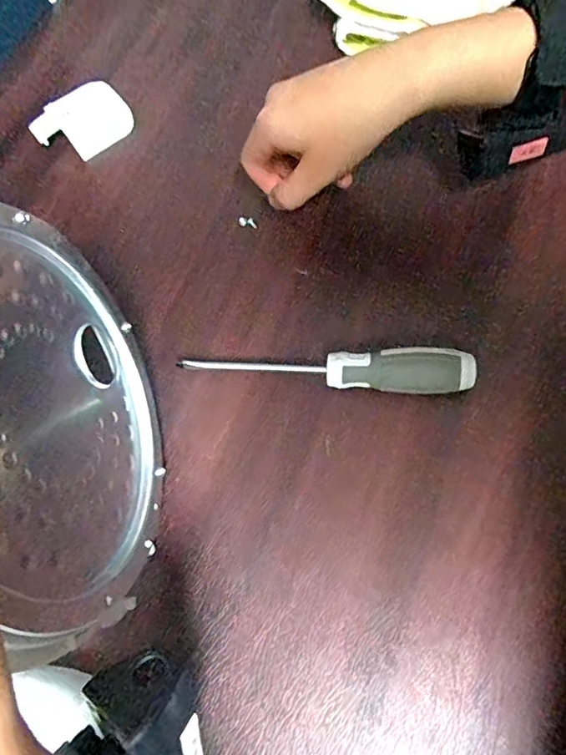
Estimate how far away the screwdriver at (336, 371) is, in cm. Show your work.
Opposite edges: (179, 367), (476, 367)
Real size across the line of sight ~ 18.9 cm
Apparent size = 476 - 179 = 297 px
Focal length ~ 520 px
Distance from the camera = focal length * real size / apparent size = 520 * 18.9 / 297 = 33.1 cm
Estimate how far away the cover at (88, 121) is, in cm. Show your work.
Opposite edges: (40, 144), (119, 95)
Real size across the line of sight ~ 8.1 cm
Apparent size = sqrt((119 - 40)**2 + (144 - 95)**2) = 93 px
Distance from the camera = focal length * real size / apparent size = 520 * 8.1 / 93 = 45.3 cm
